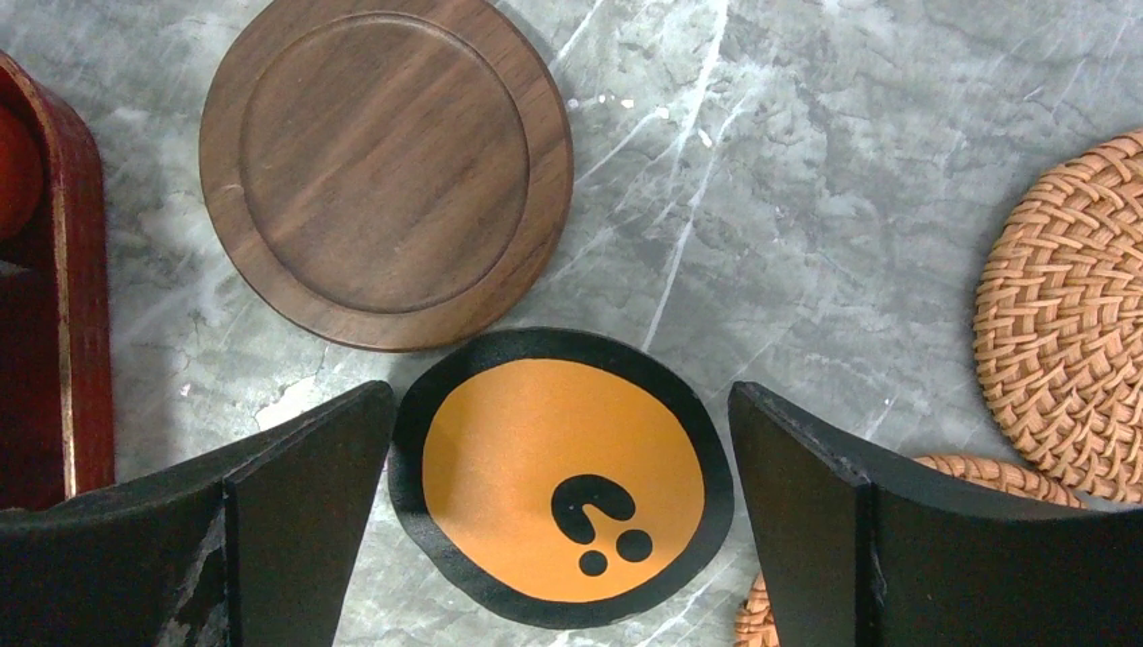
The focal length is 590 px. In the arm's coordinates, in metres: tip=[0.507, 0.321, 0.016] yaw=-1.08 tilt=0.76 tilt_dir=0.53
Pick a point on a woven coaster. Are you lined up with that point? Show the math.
Woven coaster: at (1057, 347)
Spot straight below the gripper: (560, 392)
Error right in the image ≈ 0.126 m
Error up in the image ≈ 0.012 m
Image right, in the arm's axes = (cos(yaw), sin(yaw)) = (cos(-1.08), sin(-1.08)) = (0.471, -0.882)
Image up, in the arm's axes = (-sin(yaw), cos(yaw)) = (0.882, 0.471)
Move = error right × image right + error up × image up = 0.126 × (0.471, -0.882) + 0.012 × (0.882, 0.471) = (0.070, -0.105) m
New position = tip + move = (0.507, 0.321) + (0.070, -0.105) = (0.577, 0.216) m
Length of the move = √(0.070² + (-0.105)²) = 0.126 m
Lined up (within 0.02 m)? 0.126 ≥ 0.02, so no
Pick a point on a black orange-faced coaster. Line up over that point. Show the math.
Black orange-faced coaster: at (561, 488)
Spot straight below the gripper: (560, 392)
Error right in the image ≈ 0.000 m
Error up in the image ≈ -0.026 m
Image right, in the arm's axes = (cos(yaw), sin(yaw)) = (cos(-1.08), sin(-1.08)) = (0.471, -0.882)
Image up, in the arm's axes = (-sin(yaw), cos(yaw)) = (0.882, 0.471)
Move = error right × image right + error up × image up = 0.000 × (0.471, -0.882) + (-0.026) × (0.882, 0.471) = (-0.023, -0.012) m
New position = tip + move = (0.507, 0.321) + (-0.023, -0.012) = (0.484, 0.309) m
Length of the move = √((-0.023)² + (-0.012)²) = 0.026 m
Lined up to begin with (within 0.02 m)? 0.026 ≥ 0.02, so no
